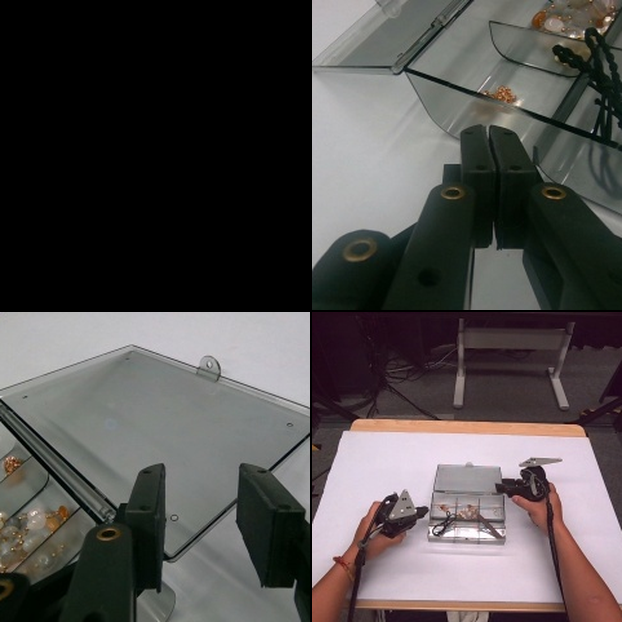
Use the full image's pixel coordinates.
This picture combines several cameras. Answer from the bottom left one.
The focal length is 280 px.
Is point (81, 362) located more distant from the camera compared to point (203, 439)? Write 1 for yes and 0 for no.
1
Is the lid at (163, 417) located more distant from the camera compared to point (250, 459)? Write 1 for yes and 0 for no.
1
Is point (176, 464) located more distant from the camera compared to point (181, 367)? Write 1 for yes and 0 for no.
0
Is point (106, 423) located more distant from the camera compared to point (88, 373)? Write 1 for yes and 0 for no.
0
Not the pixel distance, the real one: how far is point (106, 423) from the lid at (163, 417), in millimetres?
44
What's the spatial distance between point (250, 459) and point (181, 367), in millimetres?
106
